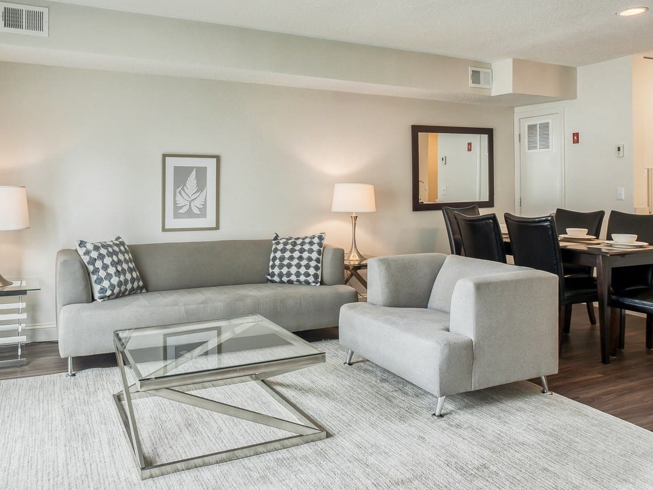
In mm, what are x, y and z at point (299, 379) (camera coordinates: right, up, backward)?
(-172, -823, -3307)

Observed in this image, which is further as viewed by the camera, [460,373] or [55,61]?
[55,61]

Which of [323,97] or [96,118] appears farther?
[323,97]

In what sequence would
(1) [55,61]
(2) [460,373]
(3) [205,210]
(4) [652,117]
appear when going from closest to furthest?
(2) [460,373] < (1) [55,61] < (3) [205,210] < (4) [652,117]

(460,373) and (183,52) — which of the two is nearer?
(460,373)

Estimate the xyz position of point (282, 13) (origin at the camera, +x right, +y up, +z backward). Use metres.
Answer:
(-0.33, 1.69, -3.88)

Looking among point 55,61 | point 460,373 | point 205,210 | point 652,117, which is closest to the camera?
point 460,373

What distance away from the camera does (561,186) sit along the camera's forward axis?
19.7ft

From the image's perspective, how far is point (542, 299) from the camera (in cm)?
308

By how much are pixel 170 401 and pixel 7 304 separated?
1612 millimetres

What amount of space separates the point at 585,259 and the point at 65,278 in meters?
3.55

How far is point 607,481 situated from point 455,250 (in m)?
2.76

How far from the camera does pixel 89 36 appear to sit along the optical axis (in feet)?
11.8

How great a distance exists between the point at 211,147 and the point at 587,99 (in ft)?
12.6

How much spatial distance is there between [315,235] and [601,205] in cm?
305

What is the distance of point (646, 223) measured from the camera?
4.54 metres

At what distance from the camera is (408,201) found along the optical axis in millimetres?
5668

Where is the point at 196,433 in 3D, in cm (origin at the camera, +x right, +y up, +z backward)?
(-62, -89, -250)

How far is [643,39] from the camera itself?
4715mm

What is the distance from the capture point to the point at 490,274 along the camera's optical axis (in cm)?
330

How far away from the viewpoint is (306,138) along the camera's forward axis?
5.02 meters

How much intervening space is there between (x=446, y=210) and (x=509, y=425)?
246 centimetres

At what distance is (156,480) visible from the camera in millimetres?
2087
